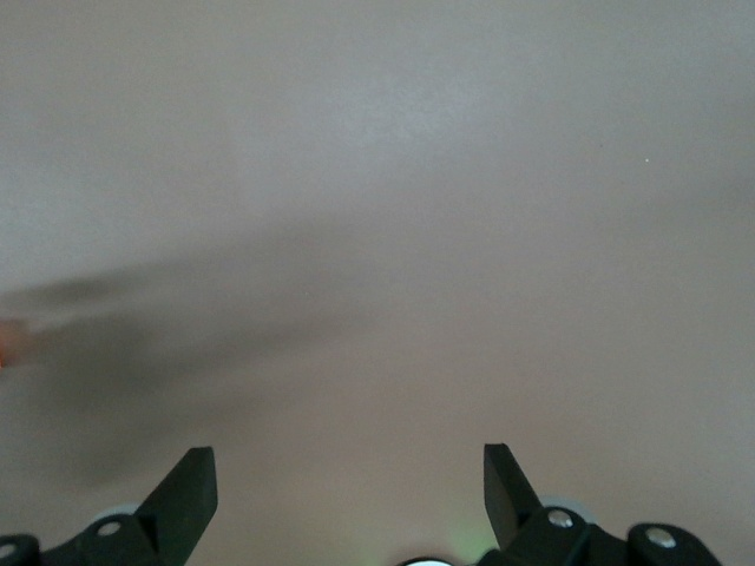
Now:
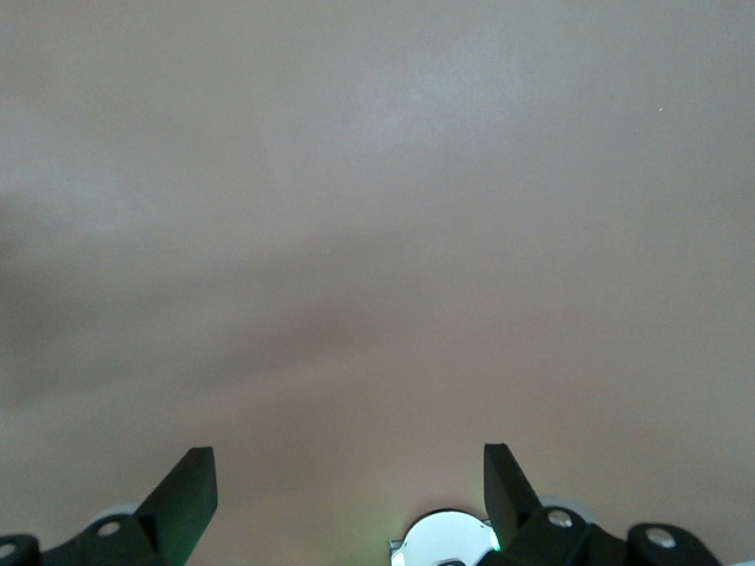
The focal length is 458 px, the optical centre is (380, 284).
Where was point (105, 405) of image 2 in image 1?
[49, 459]
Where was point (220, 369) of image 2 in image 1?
[183, 419]
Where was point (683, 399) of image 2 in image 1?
[657, 442]
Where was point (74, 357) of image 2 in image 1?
[14, 408]
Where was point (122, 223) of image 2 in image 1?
[75, 261]
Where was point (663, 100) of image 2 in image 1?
[647, 152]
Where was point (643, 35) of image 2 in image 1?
[629, 88]
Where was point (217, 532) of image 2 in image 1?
out of view
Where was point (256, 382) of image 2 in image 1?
[224, 432]
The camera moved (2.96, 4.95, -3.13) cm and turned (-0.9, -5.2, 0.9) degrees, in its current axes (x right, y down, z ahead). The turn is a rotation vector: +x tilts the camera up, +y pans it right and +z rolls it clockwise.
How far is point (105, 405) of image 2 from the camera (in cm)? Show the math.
Same point in image 1: (49, 459)
Lens distortion: small
With the camera's turn undone = (49, 459) rotated by (0.9, 5.2, -0.9) degrees = (113, 446)
Parallax in y = 446 - 405 = 41 px
Pixels from centre = 446 - 284 = 162 px
Depth = (focal length · move down - pixels from centre · move ahead) / parallax = (458 · 4.95 - 162 · (-3.13)) / 41 = (2267.1 - (-507.06)) / 41 = 2774.16 / 41 = 67.7 cm
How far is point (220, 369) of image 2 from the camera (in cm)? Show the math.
Same point in image 1: (183, 419)
Lens distortion: small
With the camera's turn undone = (183, 419) rotated by (0.9, 5.2, -0.9) degrees = (233, 409)
Parallax in y = 409 - 369 = 40 px
Pixels from centre = 409 - 284 = 125 px
Depth = (focal length · move down - pixels from centre · move ahead) / parallax = (458 · 4.95 - 125 · (-3.13)) / 40 = (2267.1 - (-391.25)) / 40 = 2658.35 / 40 = 66.5 cm
